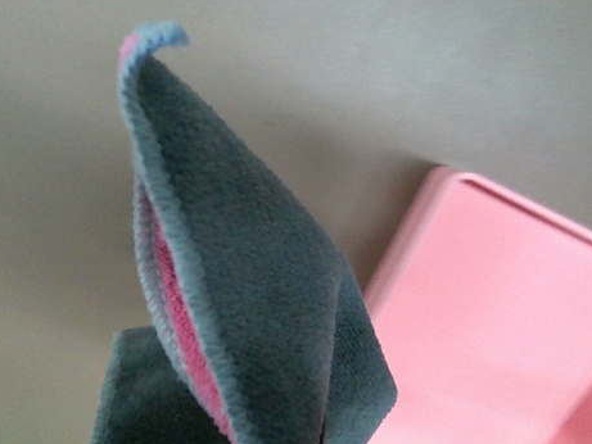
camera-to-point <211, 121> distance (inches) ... 4.9
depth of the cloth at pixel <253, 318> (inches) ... 4.6
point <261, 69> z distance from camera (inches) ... 15.3
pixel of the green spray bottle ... Not found
